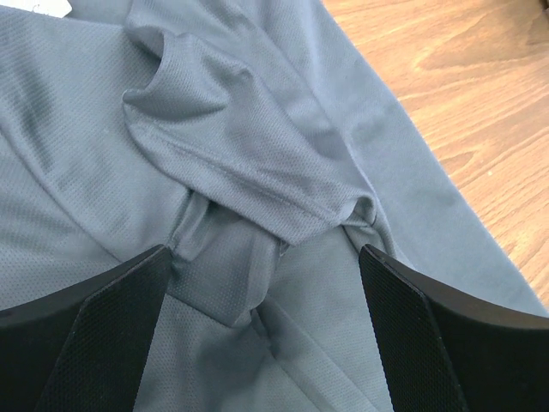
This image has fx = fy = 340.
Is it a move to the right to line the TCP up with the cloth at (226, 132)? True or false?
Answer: false
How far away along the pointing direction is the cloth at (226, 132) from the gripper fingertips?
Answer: Roughly 5.6cm.
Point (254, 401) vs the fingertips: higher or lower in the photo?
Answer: Lower.
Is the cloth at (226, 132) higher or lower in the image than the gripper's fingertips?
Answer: Higher.
